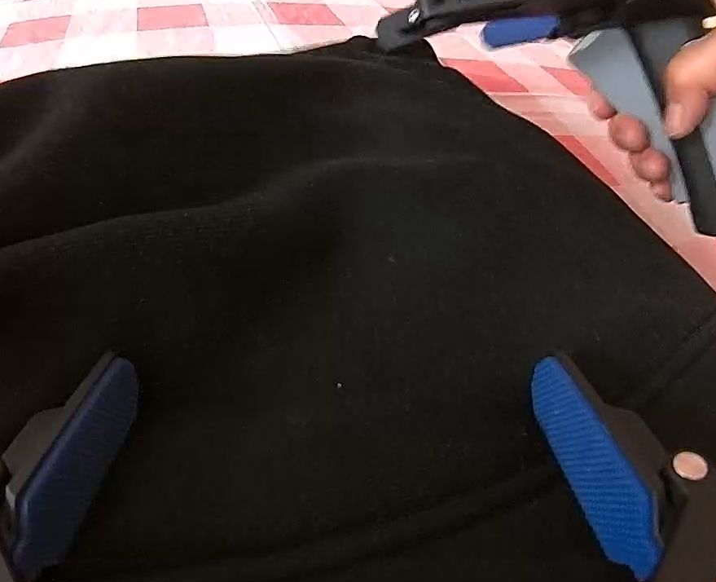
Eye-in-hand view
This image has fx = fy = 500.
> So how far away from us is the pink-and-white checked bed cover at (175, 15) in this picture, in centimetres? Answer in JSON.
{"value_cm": 34.0}
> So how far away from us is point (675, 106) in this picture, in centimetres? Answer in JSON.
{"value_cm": 16.9}
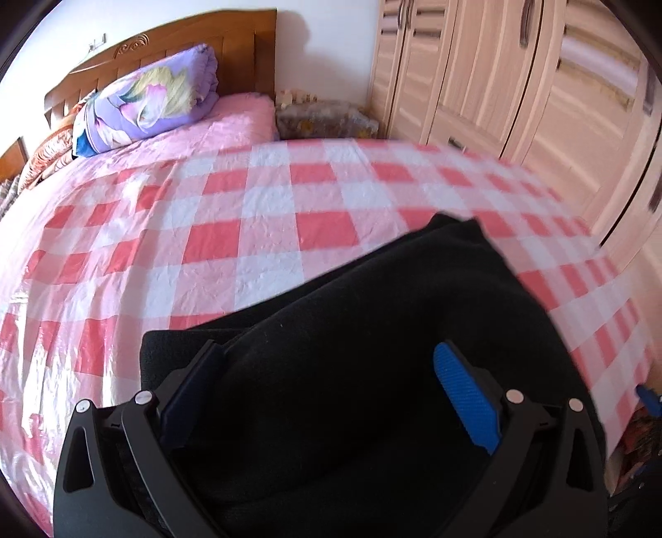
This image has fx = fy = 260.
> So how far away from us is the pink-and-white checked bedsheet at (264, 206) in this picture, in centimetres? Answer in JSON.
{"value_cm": 26.7}
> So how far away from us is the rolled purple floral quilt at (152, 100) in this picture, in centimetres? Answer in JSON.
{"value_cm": 62.0}
